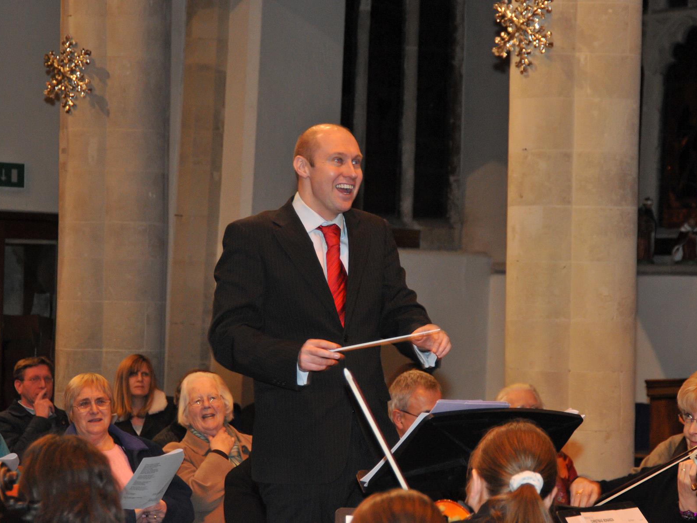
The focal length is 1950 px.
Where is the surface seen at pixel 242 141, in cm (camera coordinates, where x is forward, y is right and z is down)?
(1604, -87, -99)

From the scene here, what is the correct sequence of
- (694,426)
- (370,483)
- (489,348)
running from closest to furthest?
(370,483), (694,426), (489,348)

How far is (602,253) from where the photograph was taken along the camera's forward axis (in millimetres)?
11318

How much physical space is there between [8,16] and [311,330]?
12.7 meters

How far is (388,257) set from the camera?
6.23 metres

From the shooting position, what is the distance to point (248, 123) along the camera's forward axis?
629 inches

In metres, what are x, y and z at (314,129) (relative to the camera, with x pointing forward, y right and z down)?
(5.99, -0.10, -0.40)

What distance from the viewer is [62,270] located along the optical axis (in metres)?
14.8

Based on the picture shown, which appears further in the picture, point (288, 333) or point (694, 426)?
point (694, 426)

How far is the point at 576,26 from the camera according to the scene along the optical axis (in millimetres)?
11280

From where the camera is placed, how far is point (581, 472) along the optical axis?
11280 mm

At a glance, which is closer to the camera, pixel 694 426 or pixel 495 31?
pixel 694 426

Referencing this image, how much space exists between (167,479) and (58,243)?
883cm

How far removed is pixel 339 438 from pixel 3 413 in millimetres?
5411

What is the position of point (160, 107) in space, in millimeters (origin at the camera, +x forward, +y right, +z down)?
(14862, -1430, -1172)

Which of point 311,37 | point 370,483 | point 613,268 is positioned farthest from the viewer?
point 311,37

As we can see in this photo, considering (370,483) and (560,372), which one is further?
(560,372)

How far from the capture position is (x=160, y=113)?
48.7 feet

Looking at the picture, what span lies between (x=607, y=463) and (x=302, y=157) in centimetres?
574

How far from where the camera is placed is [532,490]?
14.7ft

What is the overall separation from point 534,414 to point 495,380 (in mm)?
14576

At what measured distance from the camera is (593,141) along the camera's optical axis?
11.3 m

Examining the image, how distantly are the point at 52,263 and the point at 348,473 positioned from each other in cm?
1339
